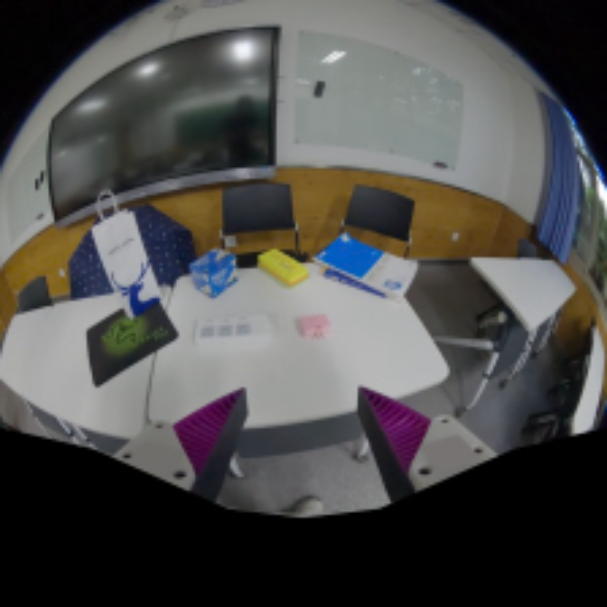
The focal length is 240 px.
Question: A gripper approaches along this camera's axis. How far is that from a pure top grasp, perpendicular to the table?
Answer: 47°.

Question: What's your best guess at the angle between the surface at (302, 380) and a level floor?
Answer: 0°.

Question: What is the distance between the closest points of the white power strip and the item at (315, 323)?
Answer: 6.9 cm.

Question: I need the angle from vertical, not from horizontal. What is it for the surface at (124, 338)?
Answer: 89°.

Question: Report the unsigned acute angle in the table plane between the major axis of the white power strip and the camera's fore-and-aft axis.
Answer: 80°.

